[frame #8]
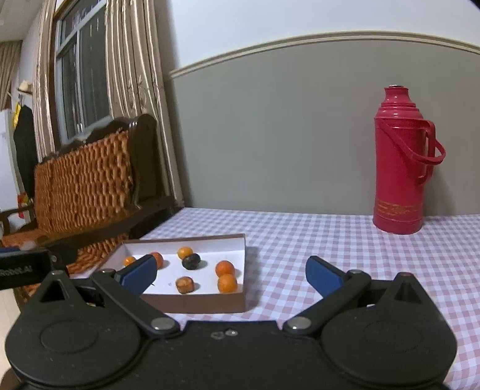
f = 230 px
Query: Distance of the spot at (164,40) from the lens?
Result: Depth: 80.4 cm.
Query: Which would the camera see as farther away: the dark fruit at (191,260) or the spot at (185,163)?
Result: The farther one is the spot at (185,163).
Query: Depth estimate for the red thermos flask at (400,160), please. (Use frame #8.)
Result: Roughly 44.0 cm from the viewpoint.
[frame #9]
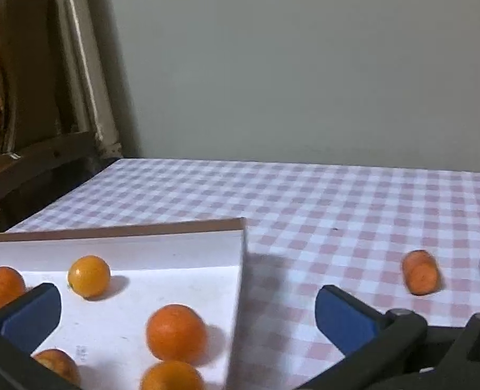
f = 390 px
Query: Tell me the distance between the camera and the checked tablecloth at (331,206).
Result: The camera is 41.4 cm from the checked tablecloth at (331,206).
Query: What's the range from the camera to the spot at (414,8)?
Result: Estimated at 42.1 cm.
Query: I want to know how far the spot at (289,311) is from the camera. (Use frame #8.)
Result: Depth: 33.2 cm.
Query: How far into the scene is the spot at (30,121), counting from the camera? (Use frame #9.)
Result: I'd say 59.8 cm.
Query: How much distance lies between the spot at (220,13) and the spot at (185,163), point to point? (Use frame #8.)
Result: Around 63.1 cm, point to point.
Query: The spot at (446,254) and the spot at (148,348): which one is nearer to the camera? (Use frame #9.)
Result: That would be the spot at (148,348).
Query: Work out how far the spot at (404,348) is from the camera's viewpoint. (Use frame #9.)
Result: It's about 7.5 cm away.
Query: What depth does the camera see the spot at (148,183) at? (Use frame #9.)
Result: 55.4 cm from the camera.
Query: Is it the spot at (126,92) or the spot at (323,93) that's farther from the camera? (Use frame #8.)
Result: The spot at (126,92), by depth.
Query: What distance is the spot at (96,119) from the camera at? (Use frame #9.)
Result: The depth is 67.8 cm.
